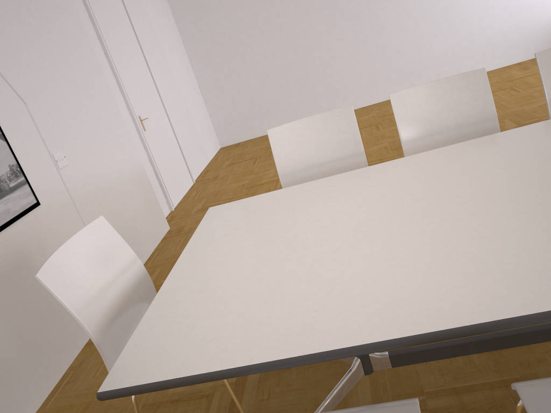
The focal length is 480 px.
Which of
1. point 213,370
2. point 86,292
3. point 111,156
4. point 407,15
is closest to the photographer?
point 213,370

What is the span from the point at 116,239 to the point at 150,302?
1.01 feet

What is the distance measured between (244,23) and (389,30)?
1962 millimetres

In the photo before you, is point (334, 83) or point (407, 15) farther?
point (334, 83)

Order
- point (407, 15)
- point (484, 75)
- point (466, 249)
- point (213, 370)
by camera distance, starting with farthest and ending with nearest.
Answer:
point (407, 15) > point (484, 75) > point (466, 249) > point (213, 370)

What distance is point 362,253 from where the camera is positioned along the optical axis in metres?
1.44

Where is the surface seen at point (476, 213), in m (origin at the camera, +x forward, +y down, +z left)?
(1.45, 0.05, -0.61)

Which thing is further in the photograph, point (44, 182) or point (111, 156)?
point (111, 156)

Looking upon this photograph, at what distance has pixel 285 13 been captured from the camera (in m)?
6.45

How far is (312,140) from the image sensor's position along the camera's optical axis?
8.36 feet

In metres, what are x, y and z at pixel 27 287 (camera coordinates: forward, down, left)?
(2.61, 0.50, 1.36)

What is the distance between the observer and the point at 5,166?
265 cm

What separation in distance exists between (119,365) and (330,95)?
5.94 metres

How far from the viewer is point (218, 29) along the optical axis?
6.62m

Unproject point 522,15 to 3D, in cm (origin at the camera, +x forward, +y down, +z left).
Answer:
(615, -233, -319)

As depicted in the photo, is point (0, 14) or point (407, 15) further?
point (407, 15)

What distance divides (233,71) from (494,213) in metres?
5.83

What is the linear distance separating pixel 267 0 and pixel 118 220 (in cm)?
409

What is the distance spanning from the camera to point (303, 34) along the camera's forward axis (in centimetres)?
652

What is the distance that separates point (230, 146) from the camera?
23.5ft

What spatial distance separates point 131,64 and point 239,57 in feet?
7.12

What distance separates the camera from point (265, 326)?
1.24 metres

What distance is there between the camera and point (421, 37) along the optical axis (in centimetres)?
638
